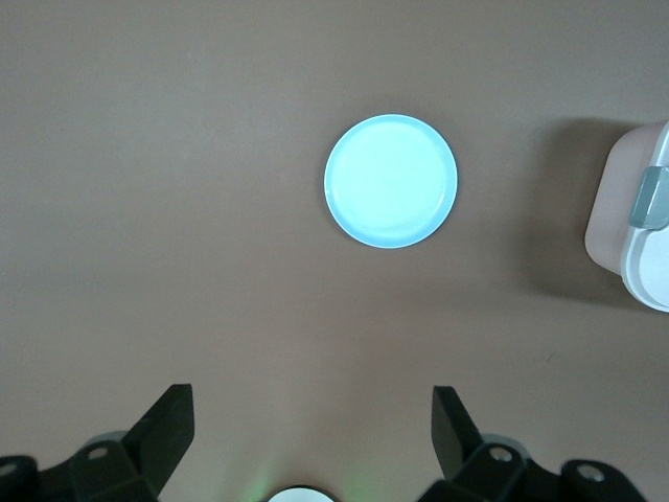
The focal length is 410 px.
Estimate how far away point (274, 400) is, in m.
0.67
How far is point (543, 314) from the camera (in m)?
0.61
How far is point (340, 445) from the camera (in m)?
0.68
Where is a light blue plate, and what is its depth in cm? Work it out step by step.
Pixel: (391, 173)
Endpoints: (343, 228), (438, 133)
Span in pixels = sqrt((438 - 343)^2 + (228 - 133)^2) = 134 px
Physical span: about 18.7 cm
Distance = focal length * physical span / span in pixels = 410 * 18.7 / 134 = 57.2 cm
